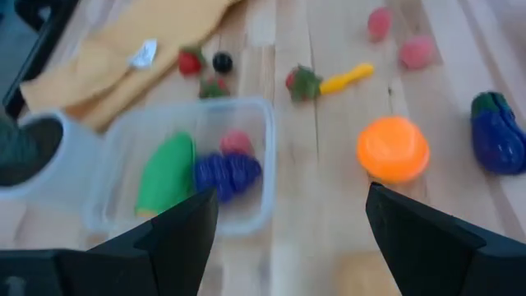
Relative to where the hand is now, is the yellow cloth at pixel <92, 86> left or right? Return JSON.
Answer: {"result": "left"}
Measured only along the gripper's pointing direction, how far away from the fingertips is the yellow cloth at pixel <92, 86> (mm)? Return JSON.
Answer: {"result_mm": 274}
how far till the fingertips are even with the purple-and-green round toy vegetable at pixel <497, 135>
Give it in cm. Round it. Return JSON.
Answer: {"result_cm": 10}
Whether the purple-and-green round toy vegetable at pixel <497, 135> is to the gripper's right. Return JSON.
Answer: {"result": true}
